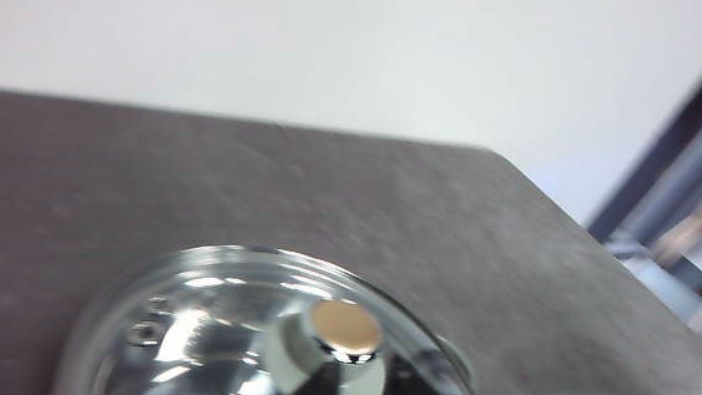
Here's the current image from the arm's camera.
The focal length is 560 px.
From the jaws, how far left or right is the lid at (188, 350)? Reply in plain English.
From here, 111 millimetres left.
Would a 400 millimetres advance of the TCP along its approach vector fall short of the lid at (188, 350)? Answer yes or no.
No
